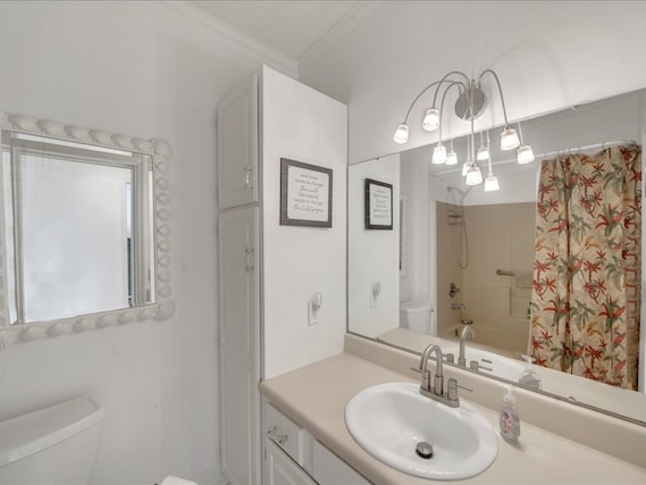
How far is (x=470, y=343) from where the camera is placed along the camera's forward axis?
115 centimetres

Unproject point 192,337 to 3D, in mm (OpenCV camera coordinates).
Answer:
(-679, 498, 1506)

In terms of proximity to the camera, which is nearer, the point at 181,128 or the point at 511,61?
the point at 511,61

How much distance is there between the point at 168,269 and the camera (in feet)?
4.65

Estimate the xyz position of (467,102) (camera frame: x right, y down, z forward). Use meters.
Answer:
(0.58, -0.56, 1.13)

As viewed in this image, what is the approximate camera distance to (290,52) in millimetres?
1827

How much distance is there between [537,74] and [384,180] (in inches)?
27.8

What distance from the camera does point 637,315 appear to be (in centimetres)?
83

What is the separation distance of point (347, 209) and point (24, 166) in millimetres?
1345

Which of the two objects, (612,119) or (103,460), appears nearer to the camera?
(612,119)

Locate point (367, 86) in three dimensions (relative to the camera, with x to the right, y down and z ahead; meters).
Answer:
(0.24, -0.82, 1.50)

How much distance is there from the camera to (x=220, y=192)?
5.04ft

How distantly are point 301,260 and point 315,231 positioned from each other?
166 millimetres

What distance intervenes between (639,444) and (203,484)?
6.07ft

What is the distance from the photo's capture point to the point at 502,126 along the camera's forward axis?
1.06 m

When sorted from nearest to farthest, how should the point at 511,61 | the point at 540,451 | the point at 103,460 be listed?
1. the point at 540,451
2. the point at 511,61
3. the point at 103,460

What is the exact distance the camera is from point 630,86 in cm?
80

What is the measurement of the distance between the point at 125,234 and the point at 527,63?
1.73m

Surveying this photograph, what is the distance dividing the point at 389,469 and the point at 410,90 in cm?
144

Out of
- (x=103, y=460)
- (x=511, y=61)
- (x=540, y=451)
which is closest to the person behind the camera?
(x=540, y=451)

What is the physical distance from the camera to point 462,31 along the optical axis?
1.15 metres

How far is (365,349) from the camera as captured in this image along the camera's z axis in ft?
4.81

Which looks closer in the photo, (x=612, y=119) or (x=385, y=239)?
(x=612, y=119)
